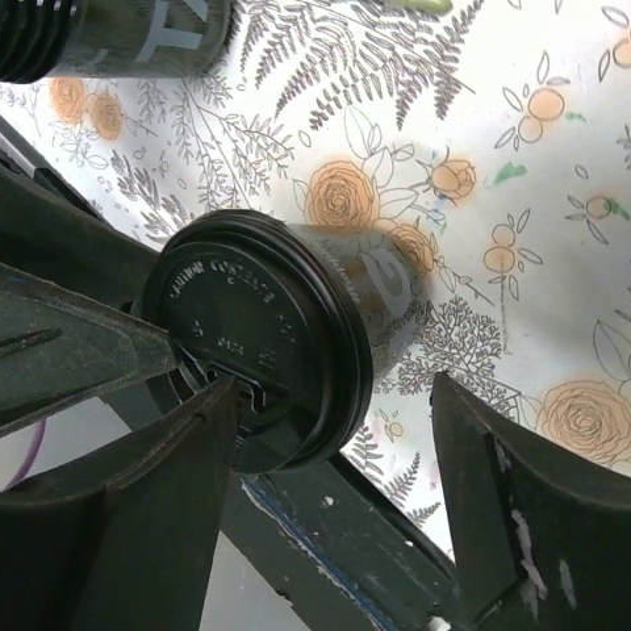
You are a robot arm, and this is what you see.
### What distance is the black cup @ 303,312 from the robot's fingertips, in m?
0.024

